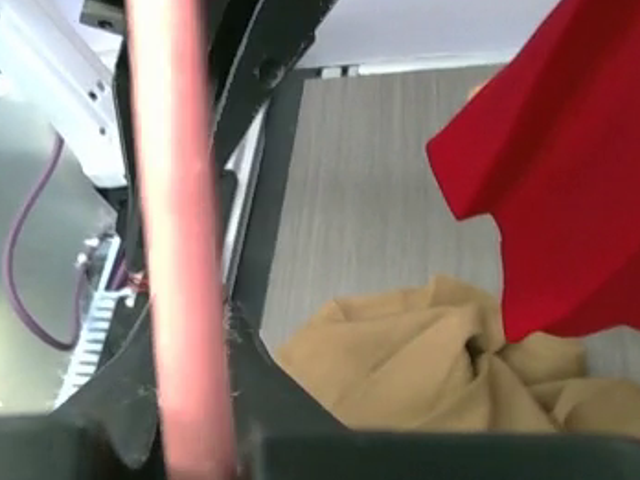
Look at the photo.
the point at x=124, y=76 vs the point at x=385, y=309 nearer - The point at x=124, y=76.
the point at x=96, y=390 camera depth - 9 cm.
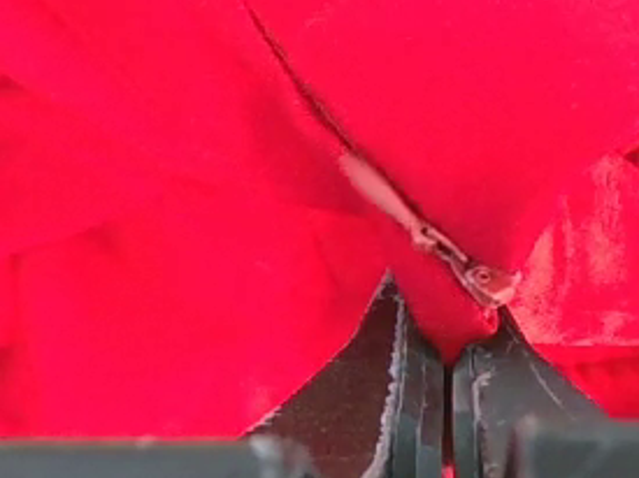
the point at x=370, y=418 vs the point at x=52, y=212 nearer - The point at x=370, y=418.
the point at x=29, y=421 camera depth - 28 cm.
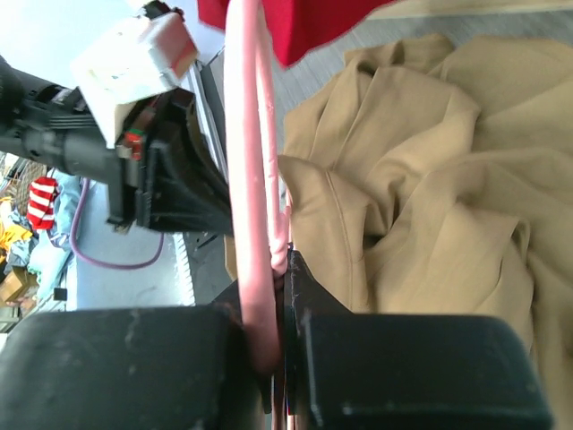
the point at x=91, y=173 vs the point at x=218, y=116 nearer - The point at x=91, y=173.
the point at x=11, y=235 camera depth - 283 cm.
